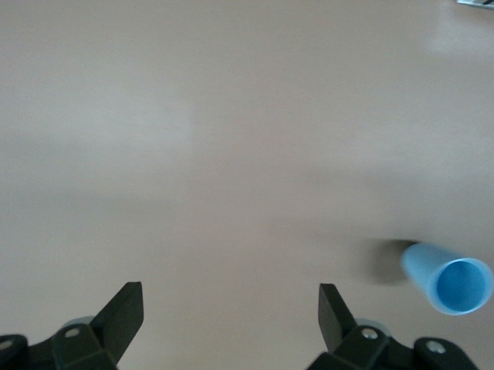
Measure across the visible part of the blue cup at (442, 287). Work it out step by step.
Real size ≈ 7.7 cm
Endpoints: (435, 308), (454, 253)
Size in pixels = √((454 − 435)² + (308 − 253)²) = 58 px
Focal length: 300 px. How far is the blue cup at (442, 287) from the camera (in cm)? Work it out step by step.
Depth = focal length × real size ÷ size in pixels = 300 × 7.7 ÷ 58 = 39.8 cm
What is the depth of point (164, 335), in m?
0.515
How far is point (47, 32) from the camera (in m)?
0.454
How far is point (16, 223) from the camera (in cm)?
49.5
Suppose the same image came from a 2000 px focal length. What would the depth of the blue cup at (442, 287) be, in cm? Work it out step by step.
Depth = focal length × real size ÷ size in pixels = 2000 × 7.7 ÷ 58 = 265.5 cm
